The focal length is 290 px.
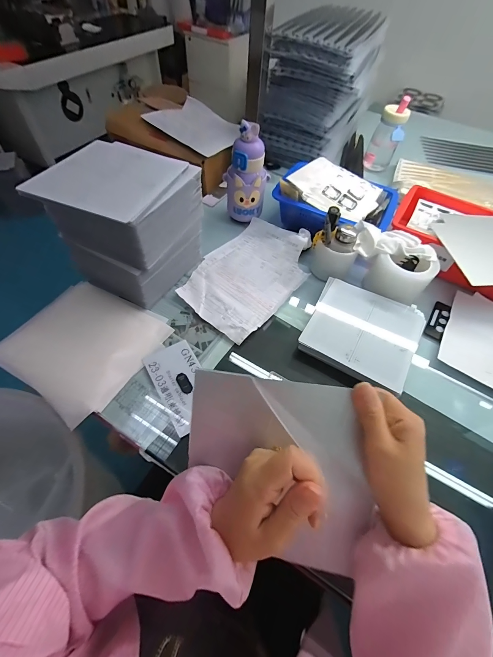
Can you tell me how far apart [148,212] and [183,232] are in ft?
0.358

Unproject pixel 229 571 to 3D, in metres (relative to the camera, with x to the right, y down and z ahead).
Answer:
(-0.013, 0.182, 0.214)

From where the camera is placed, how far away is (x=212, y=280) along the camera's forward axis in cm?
59.6

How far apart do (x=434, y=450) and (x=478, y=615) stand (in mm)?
246

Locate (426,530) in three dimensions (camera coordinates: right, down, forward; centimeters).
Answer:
(14.5, 16.3, 23.2)

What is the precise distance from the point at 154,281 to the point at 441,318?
558 millimetres

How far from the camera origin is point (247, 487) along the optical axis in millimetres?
211

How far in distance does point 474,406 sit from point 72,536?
595mm

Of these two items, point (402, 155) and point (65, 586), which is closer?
point (65, 586)

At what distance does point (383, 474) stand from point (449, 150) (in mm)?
1292

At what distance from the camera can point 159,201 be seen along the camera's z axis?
42.7 centimetres

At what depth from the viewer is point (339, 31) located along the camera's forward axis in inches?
27.47

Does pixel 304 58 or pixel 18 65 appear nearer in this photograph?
pixel 304 58

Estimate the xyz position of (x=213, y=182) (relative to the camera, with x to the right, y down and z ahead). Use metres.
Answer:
(-0.100, -0.443, 0.870)

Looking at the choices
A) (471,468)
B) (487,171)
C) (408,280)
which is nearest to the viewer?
(471,468)

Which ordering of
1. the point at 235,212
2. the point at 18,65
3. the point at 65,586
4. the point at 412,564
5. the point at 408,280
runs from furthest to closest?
the point at 18,65
the point at 235,212
the point at 408,280
the point at 65,586
the point at 412,564

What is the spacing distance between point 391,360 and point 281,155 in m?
0.730

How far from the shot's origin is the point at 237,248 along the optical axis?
0.652 m

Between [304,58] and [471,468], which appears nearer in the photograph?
[471,468]

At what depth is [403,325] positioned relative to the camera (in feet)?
1.727

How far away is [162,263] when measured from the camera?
0.499 metres

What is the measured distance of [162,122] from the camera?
87.7 centimetres

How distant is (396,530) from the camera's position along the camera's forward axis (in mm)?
246
